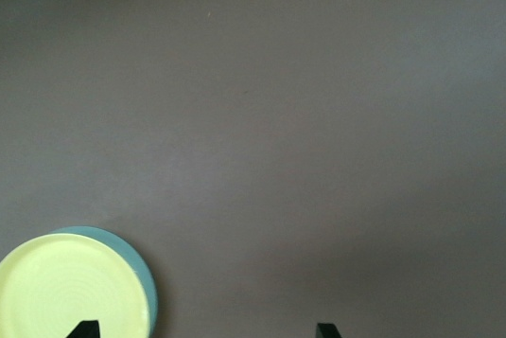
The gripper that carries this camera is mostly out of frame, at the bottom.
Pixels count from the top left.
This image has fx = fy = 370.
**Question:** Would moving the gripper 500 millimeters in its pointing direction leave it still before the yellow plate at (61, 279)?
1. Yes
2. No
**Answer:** 2

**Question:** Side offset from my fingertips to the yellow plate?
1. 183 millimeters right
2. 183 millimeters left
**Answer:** 2

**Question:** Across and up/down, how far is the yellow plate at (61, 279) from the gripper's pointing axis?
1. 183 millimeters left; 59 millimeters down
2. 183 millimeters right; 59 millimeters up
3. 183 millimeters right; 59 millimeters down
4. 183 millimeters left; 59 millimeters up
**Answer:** 1

